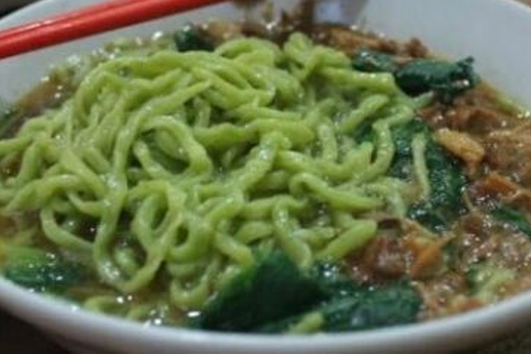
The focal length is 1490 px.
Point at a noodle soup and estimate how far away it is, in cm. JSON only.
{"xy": [272, 181], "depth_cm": 36.9}
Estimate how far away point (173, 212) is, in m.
0.36
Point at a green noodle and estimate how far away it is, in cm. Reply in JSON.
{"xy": [201, 168], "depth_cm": 37.2}
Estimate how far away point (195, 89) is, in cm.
38.9
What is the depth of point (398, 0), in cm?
44.3
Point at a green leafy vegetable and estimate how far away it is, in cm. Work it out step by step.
Location: (305, 299)
Endpoints: (210, 302), (420, 302)
Apparent size = 420 - 210 = 210 px
True size ≈ 4.7 cm
Distance = focal length * true size / apparent size = 1490 * 4.7 / 210 = 33.3 cm
